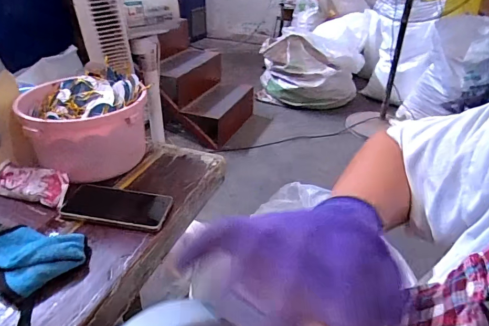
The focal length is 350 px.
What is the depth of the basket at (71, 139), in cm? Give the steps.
Edges: (12, 109), (145, 109)
Actual span: about 25.2 cm
Span in the image = 145 - 12 = 133 px
Distance from the camera = focal length * actual span / span in the image = 350 * 25.2 / 133 = 66.3 cm
